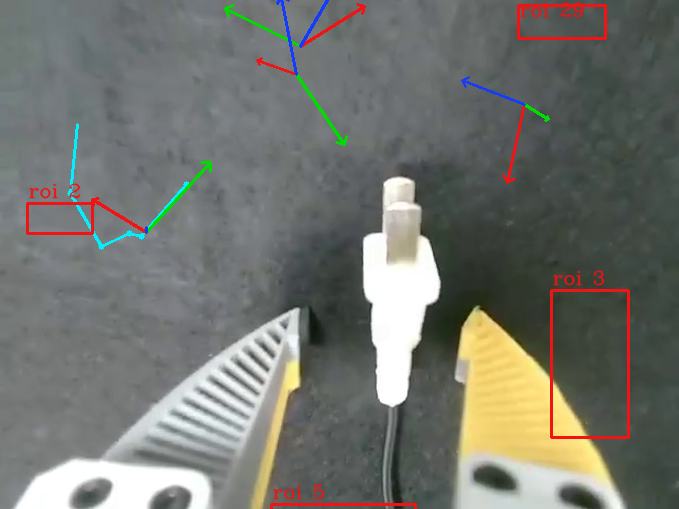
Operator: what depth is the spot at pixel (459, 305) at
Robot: Relative to the camera, the spot at pixel (459, 305) sits at a depth of 13.7 cm.
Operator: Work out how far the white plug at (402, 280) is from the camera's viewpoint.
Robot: In camera coordinates, the white plug at (402, 280) has a depth of 10.0 cm.
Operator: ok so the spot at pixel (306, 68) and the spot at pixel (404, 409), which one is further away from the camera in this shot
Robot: Ranking the spot at pixel (306, 68) and the spot at pixel (404, 409) by depth, the farther comes out as the spot at pixel (404, 409).
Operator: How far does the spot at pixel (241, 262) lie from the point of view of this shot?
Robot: The camera is separated from the spot at pixel (241, 262) by 13.7 cm.
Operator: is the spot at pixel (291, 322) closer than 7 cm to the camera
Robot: no
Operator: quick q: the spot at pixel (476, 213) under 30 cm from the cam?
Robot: yes
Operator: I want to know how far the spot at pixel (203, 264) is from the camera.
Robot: The distance from the camera to the spot at pixel (203, 264) is 13.7 cm.
